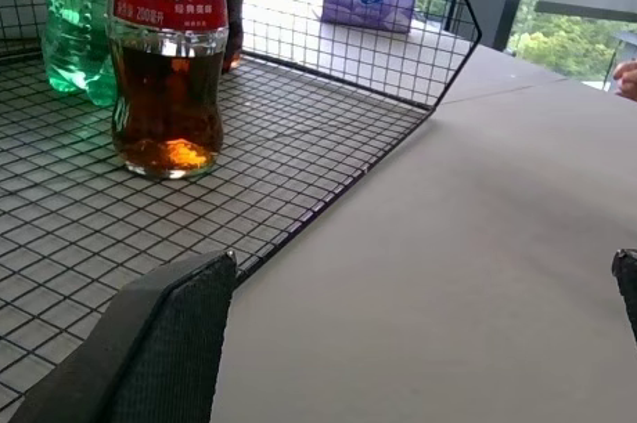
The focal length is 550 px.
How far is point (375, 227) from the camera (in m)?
0.275
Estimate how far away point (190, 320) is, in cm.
7.8
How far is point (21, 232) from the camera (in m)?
0.212
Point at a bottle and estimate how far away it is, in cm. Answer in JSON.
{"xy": [166, 25], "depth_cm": 23.9}
